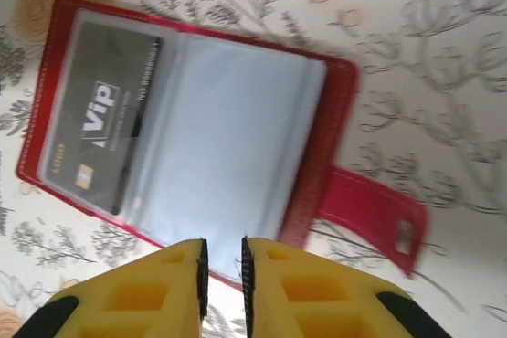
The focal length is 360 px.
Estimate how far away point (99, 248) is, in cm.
18.2
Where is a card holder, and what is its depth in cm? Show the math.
Position in the image: (296, 186)
Opposite edges: (212, 238), (257, 39)
Apparent size = sqrt((257 - 212)^2 + (238 - 39)^2) = 204 px
Actual size ≈ 8.8 cm
Depth = focal length * actual size / apparent size = 360 * 8.8 / 204 = 15.5 cm
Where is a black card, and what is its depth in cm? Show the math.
Position in the image: (100, 107)
Opposite edges: (78, 195), (118, 28)
Apparent size = sqrt((118 - 78)^2 + (195 - 28)^2) = 172 px
Actual size ≈ 8.5 cm
Depth = focal length * actual size / apparent size = 360 * 8.5 / 172 = 17.8 cm
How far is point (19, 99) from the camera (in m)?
0.209
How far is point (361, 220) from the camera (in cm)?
13.7
